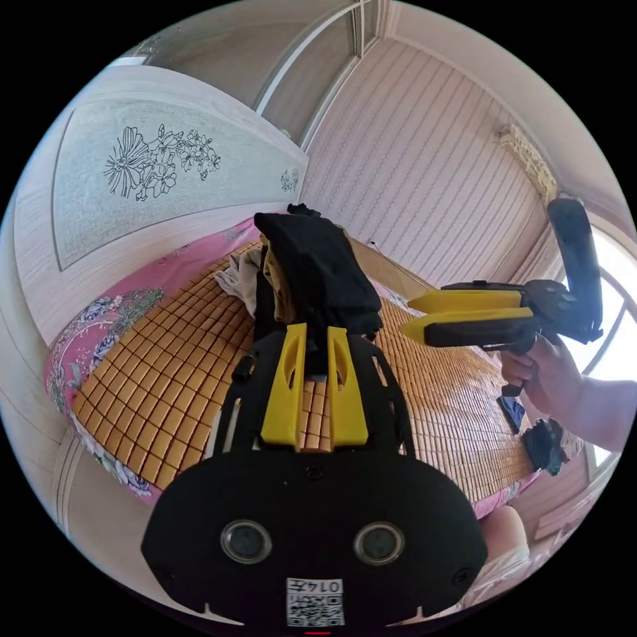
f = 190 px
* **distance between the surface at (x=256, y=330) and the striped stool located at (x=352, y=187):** not in view
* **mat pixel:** (x=166, y=377)
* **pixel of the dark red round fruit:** not in view
